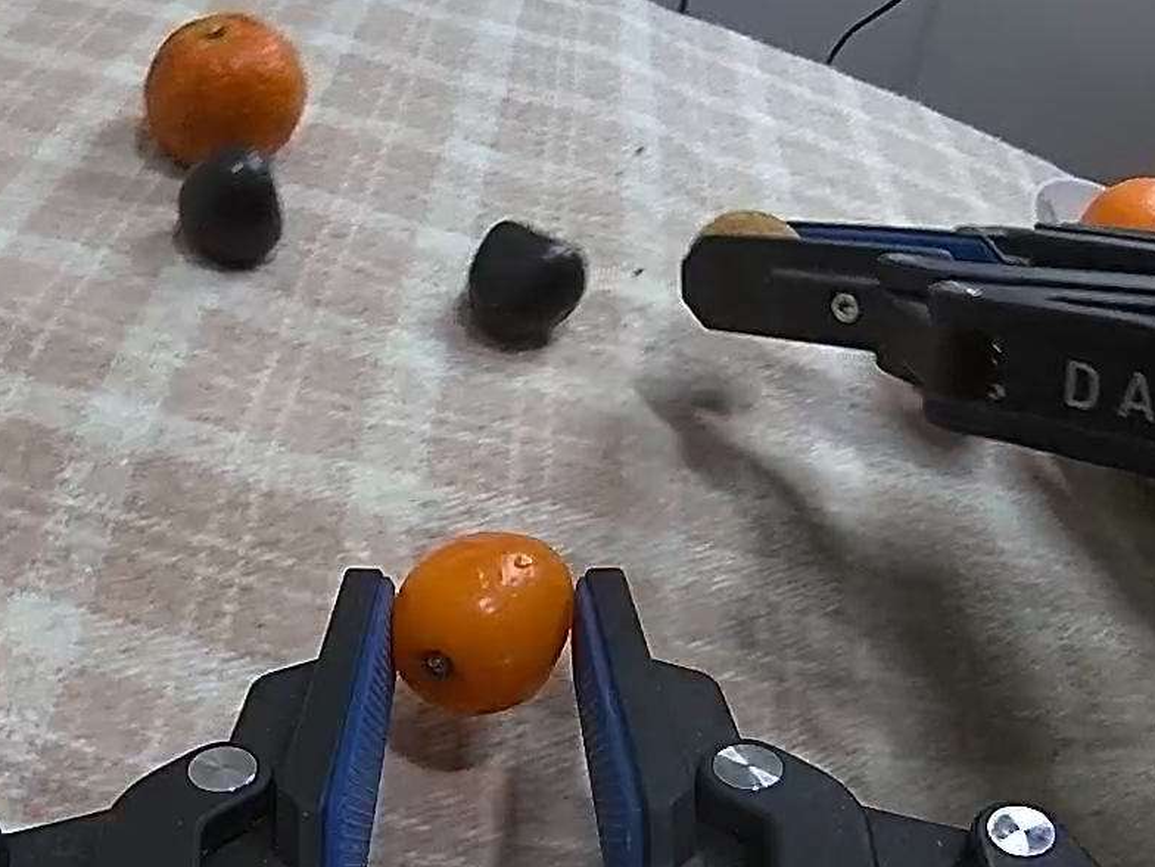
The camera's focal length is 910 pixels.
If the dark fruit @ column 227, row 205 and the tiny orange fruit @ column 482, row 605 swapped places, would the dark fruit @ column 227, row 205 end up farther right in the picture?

yes

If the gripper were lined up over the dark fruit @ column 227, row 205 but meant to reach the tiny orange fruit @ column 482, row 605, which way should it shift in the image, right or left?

right

